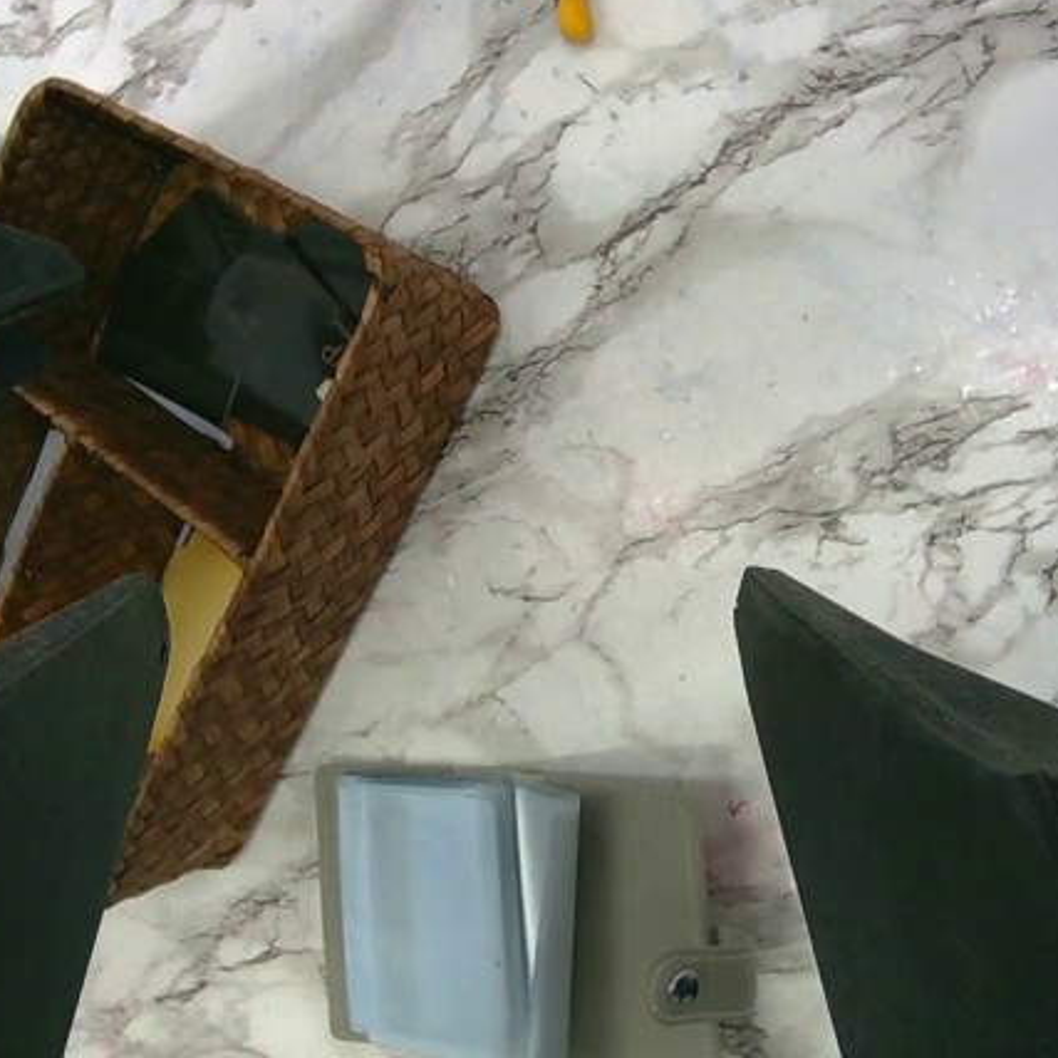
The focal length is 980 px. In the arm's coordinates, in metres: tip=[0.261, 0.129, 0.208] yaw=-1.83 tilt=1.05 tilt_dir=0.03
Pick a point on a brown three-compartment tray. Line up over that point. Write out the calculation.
Brown three-compartment tray: at (313, 519)
Going straight down, the gripper lands at: (731, 586)
Error right in the picture ≈ -0.120 m
Error up in the picture ≈ 0.023 m
Picture right, in the arm's axes = (cos(yaw), sin(yaw)) = (cos(-1.83), sin(-1.83)) = (-0.256, -0.967)
Picture up, in the arm's axes = (-sin(yaw), cos(yaw)) = (0.967, -0.256)
Move = error right × picture right + error up × picture up = -0.120 × (-0.256, -0.967) + 0.023 × (0.967, -0.256) = (0.053, 0.110) m
Target = tip + move = (0.261, 0.129) + (0.053, 0.110) = (0.314, 0.239) m
Length of the move = √(0.053² + 0.110²) = 0.122 m
Lined up already (within 0.02 m)? 0.122 ≥ 0.02, so no
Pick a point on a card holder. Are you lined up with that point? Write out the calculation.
Card holder: at (655, 984)
Going straight down, the gripper lands at: (731, 586)
Error right in the picture ≈ -0.014 m
Error up in the picture ≈ -0.111 m
Picture right, in the arm's axes = (cos(yaw), sin(yaw)) = (cos(-1.83), sin(-1.83)) = (-0.256, -0.967)
Picture up, in the arm's axes = (-sin(yaw), cos(yaw)) = (0.967, -0.256)
Move = error right × picture right + error up × picture up = -0.014 × (-0.256, -0.967) + (-0.111) × (0.967, -0.256) = (-0.104, 0.042) m
Target = tip + move = (0.261, 0.129) + (-0.104, 0.042) = (0.157, 0.171) m
Length of the move = √((-0.104)² + 0.042²) = 0.112 m
Lined up (within 0.02 m)? 0.112 ≥ 0.02, so no
